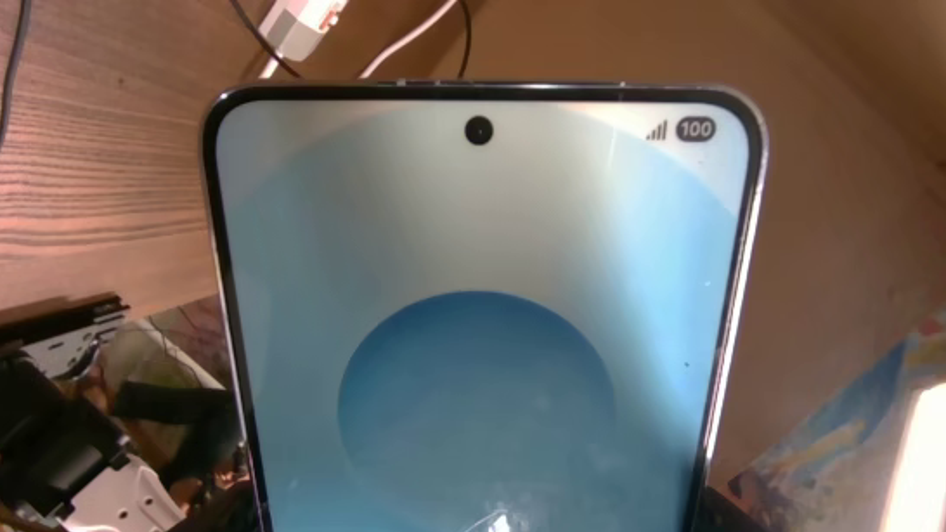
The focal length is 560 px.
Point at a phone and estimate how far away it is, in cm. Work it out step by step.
Position in the image: (484, 234)
Opposite edges: (231, 352), (730, 352)
Span in the image = 730 - 231 = 499 px
True span ≈ 7.0 cm
Distance = focal length · true span / span in the image = 560 · 7.0 / 499 = 7.9 cm
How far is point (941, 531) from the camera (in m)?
2.231
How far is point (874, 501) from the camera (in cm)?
244.0
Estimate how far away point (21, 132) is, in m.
0.350
